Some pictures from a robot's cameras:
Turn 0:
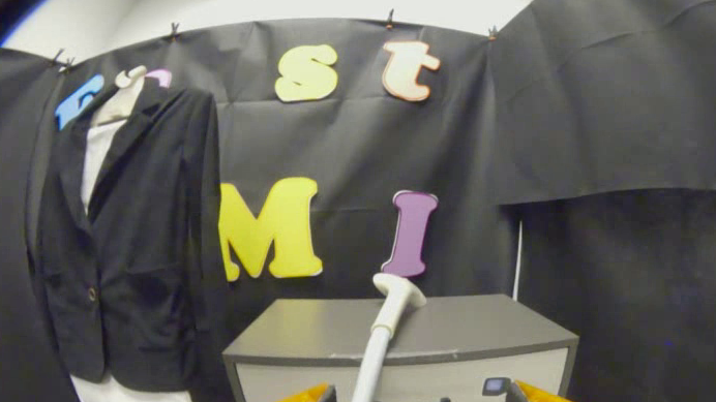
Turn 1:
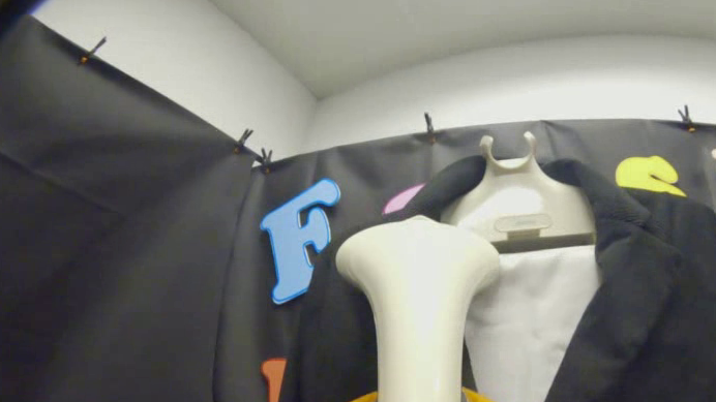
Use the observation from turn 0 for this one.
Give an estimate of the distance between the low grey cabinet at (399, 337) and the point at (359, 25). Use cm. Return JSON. {"answer_cm": 116.2}
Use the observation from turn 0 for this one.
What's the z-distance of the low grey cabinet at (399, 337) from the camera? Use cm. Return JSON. {"answer_cm": 45.4}
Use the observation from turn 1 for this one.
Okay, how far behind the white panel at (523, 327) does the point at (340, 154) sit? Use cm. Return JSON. {"answer_cm": 91.1}
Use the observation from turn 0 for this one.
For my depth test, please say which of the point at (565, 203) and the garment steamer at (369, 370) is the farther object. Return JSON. {"answer": "point at (565, 203)"}
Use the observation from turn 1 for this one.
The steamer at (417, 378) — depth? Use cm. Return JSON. {"answer_cm": 10.3}
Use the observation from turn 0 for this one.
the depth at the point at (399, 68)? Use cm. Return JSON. {"answer_cm": 103.1}
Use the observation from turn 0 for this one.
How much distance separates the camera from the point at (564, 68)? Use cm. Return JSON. {"answer_cm": 63.5}
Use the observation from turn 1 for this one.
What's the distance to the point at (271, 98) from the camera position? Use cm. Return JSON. {"answer_cm": 202.6}
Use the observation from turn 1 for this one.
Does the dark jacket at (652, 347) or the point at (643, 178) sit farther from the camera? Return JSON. {"answer": "point at (643, 178)"}
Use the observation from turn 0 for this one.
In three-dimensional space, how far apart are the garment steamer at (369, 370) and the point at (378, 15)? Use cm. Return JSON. {"answer_cm": 127.9}
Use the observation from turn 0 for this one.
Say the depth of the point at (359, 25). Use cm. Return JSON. {"answer_cm": 106.5}
